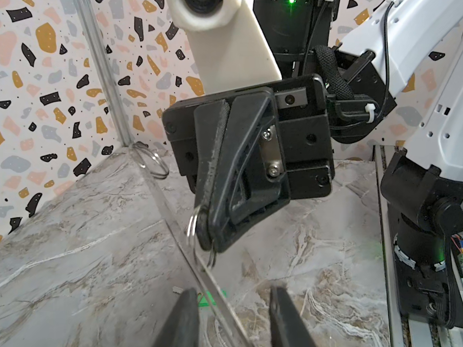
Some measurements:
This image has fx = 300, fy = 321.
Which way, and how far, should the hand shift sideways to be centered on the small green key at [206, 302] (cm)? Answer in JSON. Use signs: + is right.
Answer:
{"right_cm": -4.0}
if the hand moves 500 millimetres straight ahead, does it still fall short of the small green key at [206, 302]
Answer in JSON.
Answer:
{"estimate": false}
